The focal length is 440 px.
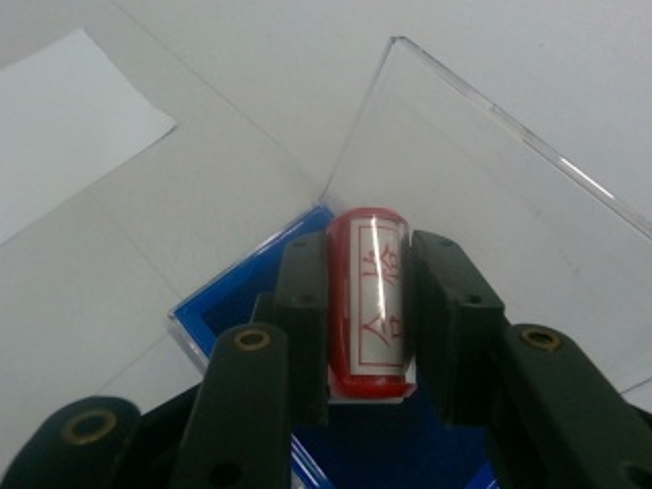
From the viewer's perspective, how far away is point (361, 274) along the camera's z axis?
0.09 metres

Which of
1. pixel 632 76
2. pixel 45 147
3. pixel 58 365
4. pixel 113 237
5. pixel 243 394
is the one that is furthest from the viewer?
pixel 632 76

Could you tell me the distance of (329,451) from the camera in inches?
6.54

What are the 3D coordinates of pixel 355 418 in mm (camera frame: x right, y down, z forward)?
(12, 67, 171)

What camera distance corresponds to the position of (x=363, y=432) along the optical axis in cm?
16.9

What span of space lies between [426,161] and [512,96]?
0.250 feet

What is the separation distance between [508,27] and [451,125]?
9.9cm

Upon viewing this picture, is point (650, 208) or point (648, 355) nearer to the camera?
point (648, 355)

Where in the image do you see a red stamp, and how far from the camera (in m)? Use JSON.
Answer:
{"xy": [367, 300], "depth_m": 0.090}

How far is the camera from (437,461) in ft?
0.55

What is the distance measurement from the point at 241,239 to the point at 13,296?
107 mm

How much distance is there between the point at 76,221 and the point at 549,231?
239 mm

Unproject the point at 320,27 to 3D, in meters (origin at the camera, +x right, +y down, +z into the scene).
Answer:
(-0.003, -0.141, 0.287)

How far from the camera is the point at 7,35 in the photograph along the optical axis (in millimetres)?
276

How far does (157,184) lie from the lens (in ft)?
0.76

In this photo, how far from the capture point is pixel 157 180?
233 mm

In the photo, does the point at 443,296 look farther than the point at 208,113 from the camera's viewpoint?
No

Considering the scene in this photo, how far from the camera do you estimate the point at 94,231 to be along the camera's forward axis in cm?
21.9
